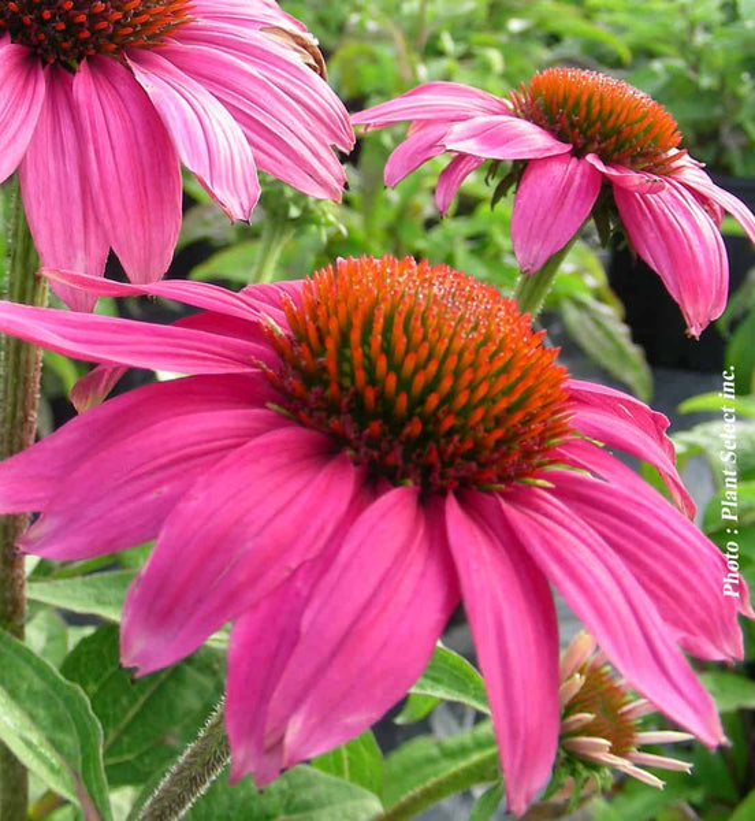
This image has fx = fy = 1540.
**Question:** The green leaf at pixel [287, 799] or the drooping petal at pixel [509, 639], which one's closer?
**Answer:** Between the drooping petal at pixel [509, 639] and the green leaf at pixel [287, 799], the one that comes first in depth is the drooping petal.

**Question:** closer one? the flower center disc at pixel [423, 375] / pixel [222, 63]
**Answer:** From the camera's viewpoint, the closer of the flower center disc at pixel [423, 375] and pixel [222, 63] is the flower center disc at pixel [423, 375].

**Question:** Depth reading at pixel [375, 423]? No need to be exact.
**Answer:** The estimated depth of pixel [375, 423] from the camera is 19 centimetres.

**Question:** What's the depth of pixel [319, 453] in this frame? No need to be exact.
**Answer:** Measured from the camera, pixel [319, 453] is 19 centimetres away.

